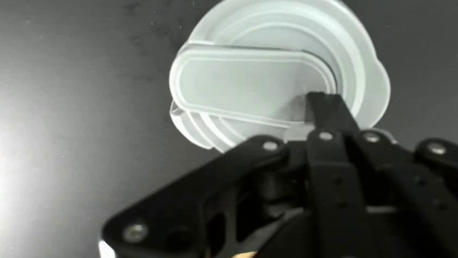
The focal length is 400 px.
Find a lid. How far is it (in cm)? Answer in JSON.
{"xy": [277, 45], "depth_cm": 17.8}
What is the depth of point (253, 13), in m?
0.17
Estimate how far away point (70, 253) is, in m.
0.55
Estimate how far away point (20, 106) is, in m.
0.47
